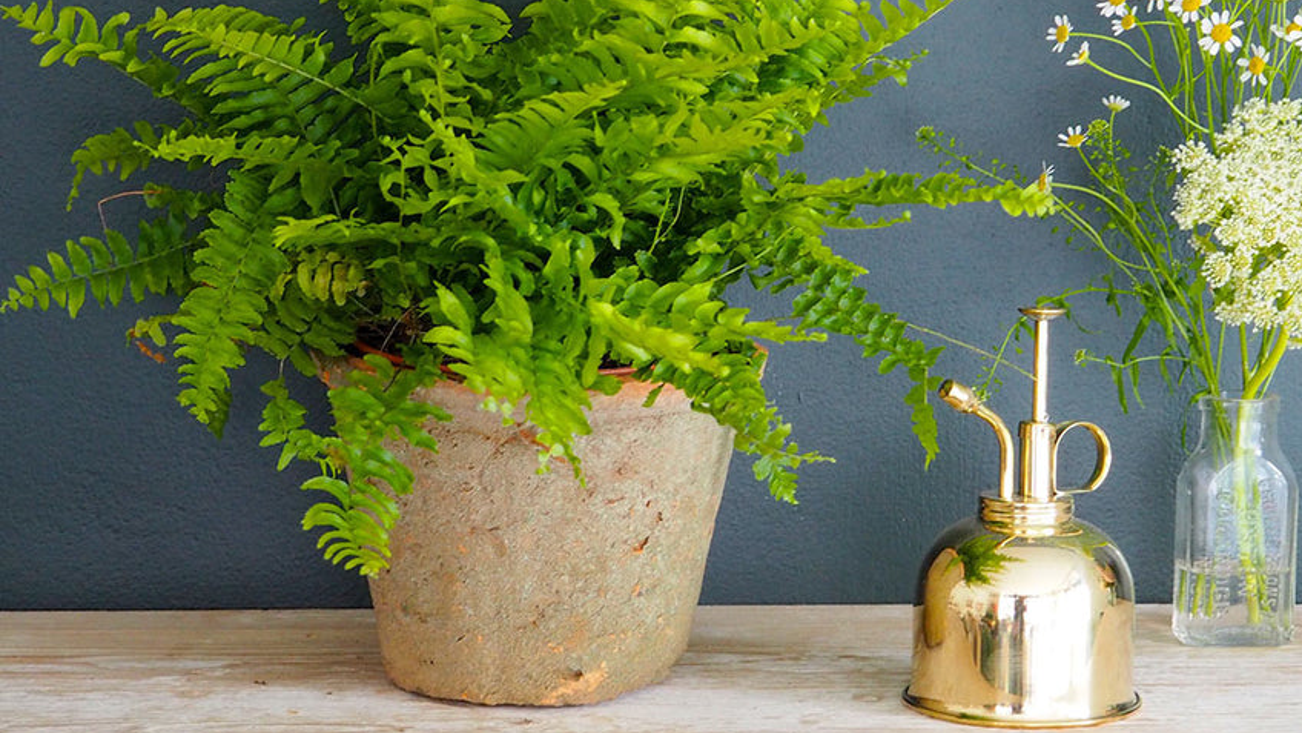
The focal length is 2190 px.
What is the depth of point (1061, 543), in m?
0.824
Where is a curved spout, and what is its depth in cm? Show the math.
Position in the image: (994, 421)
Edge pixels: (948, 380), (1014, 494)
Size in pixels = sqrt((1014 - 948)^2 + (494 - 380)^2) = 132 px
Real size ≈ 5.0 cm
Distance = focal length * real size / size in pixels = 2190 * 5.0 / 132 = 83.0 cm
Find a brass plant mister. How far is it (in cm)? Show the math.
Position in the image: (1026, 587)
Edge pixels: (1020, 727), (1038, 308)
Size in pixels = sqrt((1038 - 1020)^2 + (727 - 308)^2) = 419 px
Real size ≈ 15.6 cm
Distance = focal length * real size / size in pixels = 2190 * 15.6 / 419 = 81.5 cm
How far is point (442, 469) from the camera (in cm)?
79.4
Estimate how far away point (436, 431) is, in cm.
79.3
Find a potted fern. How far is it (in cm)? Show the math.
Position in the image: (504, 243)
Edge pixels: (71, 195), (1031, 212)
Size in pixels = sqrt((1031 - 71)^2 + (212 - 195)^2) = 960 px
Real size ≈ 35.2 cm
Distance = focal length * real size / size in pixels = 2190 * 35.2 / 960 = 80.3 cm
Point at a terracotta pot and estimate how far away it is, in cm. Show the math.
Position in the image: (550, 552)
Edge pixels: (384, 652), (730, 444)
Size in pixels = sqrt((730 - 384)^2 + (652 - 444)^2) = 404 px
Real size ≈ 14.8 cm
Distance = focal length * real size / size in pixels = 2190 * 14.8 / 404 = 80.2 cm
